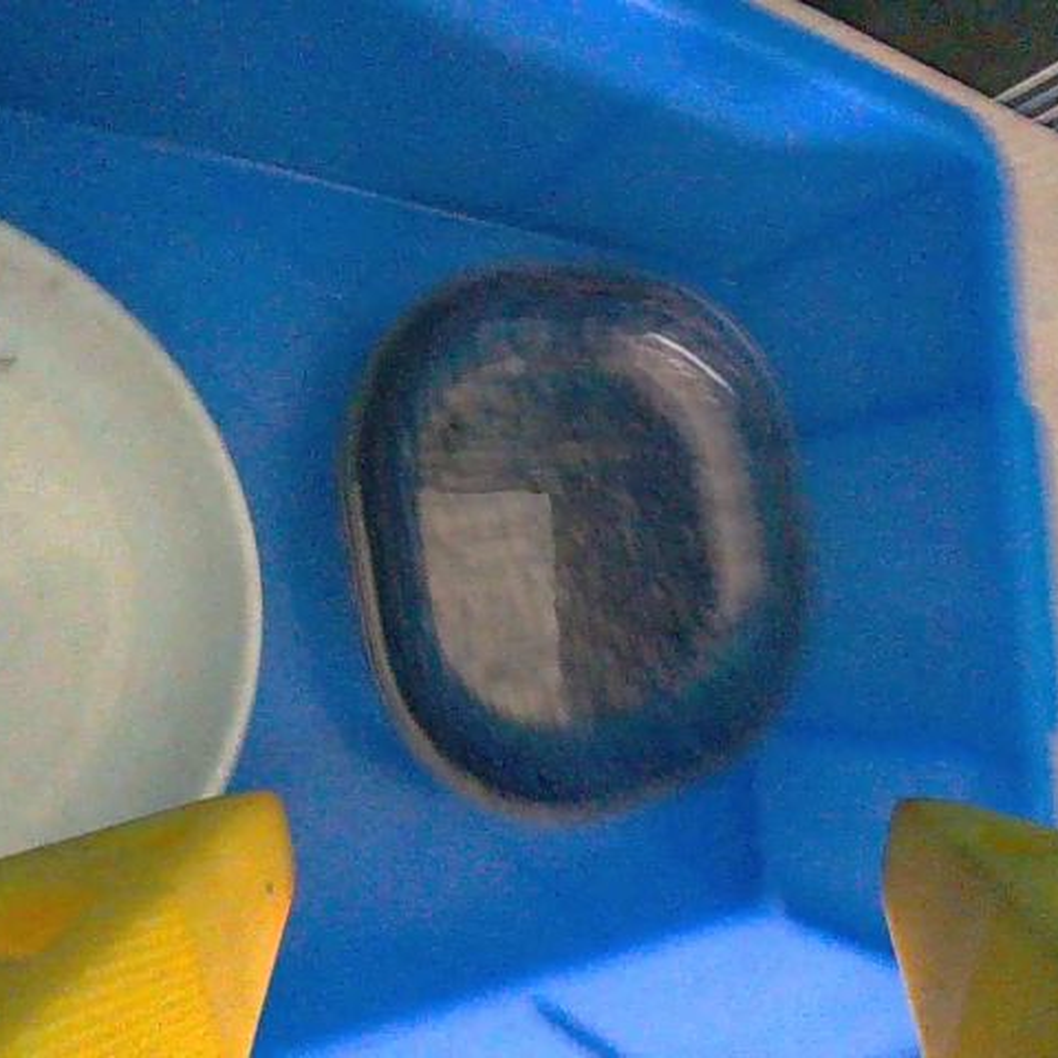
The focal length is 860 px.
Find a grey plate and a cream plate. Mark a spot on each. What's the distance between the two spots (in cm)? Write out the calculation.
Grey plate: pixel (574, 543), depth ~ 24.0 cm
Cream plate: pixel (23, 549), depth ~ 15.6 cm
Offset across the image ~ 10.2 cm
Depth offset = 24.0 - 15.6 = 8.4 cm
Straight-line distance = sqrt(offset across the image**2 + depth offset**2) = sqrt(10.2**2 + 8.4**2) = 13.2 cm
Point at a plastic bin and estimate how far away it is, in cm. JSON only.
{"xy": [860, 199], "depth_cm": 23.7}
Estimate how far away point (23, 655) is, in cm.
15.9
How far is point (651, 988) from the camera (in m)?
0.233
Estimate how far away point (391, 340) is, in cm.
20.2
